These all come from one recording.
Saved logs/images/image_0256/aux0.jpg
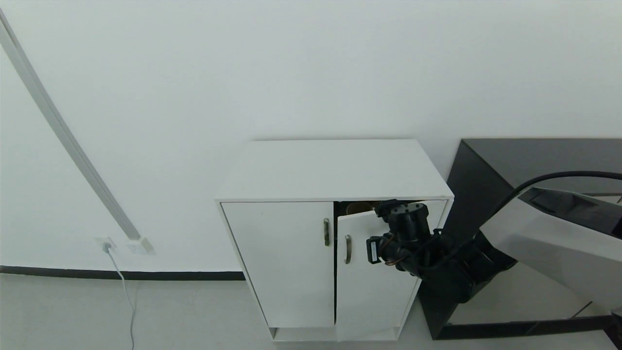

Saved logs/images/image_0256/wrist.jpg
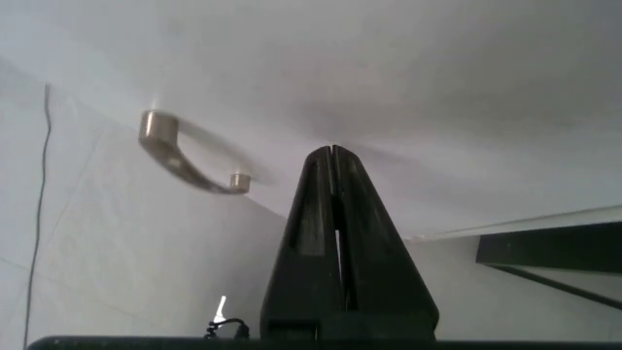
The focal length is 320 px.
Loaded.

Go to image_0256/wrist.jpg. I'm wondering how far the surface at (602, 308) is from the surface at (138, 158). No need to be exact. about 1.38 metres
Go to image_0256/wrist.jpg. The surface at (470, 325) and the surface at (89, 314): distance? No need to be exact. about 1.08 metres
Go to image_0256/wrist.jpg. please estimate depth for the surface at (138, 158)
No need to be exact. about 1.01 metres
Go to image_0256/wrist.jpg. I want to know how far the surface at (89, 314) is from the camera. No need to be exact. about 0.93 metres
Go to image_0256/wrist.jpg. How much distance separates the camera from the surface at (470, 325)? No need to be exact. about 0.84 metres
